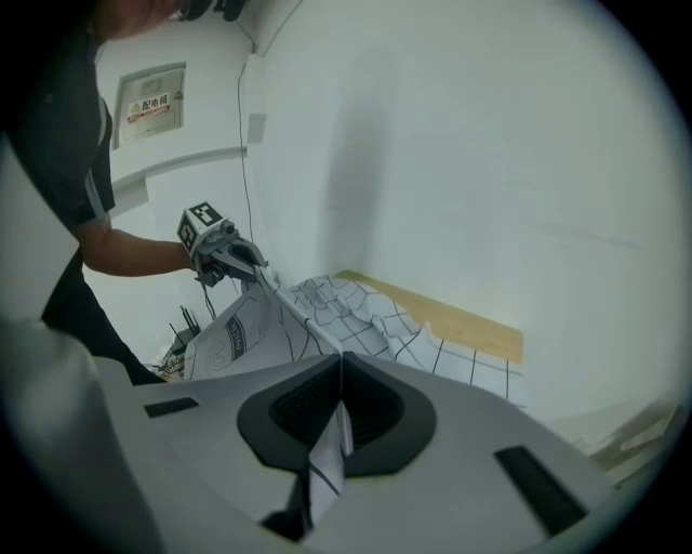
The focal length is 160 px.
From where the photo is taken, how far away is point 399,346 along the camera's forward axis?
30.3 centimetres

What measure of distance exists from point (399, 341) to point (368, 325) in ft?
0.28

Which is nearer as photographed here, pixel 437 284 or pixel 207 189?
pixel 437 284

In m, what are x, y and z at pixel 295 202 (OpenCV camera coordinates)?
(-0.259, -0.351, 0.728)

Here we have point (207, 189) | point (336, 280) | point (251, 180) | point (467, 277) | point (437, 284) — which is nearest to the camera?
point (467, 277)

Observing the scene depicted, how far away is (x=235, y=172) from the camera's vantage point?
81.5 cm

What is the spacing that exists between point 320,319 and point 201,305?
1.11m

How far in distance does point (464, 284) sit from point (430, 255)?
0.365ft

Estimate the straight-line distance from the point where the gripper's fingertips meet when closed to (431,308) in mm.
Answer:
384

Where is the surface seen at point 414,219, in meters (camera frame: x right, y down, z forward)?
(0.171, -0.147, 0.397)

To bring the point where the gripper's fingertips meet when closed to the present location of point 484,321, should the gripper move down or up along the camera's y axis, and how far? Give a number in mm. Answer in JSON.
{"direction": "down", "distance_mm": 63}

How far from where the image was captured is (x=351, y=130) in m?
0.40

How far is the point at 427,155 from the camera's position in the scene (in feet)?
1.01

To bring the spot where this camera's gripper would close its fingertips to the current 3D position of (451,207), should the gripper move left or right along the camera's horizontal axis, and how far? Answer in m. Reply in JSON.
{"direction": "right", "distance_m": 0.240}

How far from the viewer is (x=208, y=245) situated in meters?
0.24

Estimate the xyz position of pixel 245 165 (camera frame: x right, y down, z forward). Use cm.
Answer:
(-67.6, -72.4, 84.1)

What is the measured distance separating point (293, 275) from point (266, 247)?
349 millimetres

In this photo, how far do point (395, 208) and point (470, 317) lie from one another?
0.35 metres

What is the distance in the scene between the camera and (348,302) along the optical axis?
446 millimetres

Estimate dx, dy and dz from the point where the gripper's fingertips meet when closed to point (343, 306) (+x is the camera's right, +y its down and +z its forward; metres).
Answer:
(-0.009, 0.032, 0.329)

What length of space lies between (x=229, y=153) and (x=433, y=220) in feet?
4.00

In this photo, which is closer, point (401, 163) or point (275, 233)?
point (401, 163)

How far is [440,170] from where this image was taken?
0.30 m

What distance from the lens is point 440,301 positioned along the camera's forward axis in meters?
0.42

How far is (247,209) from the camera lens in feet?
3.06

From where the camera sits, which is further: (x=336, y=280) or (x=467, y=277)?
(x=336, y=280)

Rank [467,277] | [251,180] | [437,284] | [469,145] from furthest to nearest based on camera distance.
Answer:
[251,180]
[437,284]
[467,277]
[469,145]
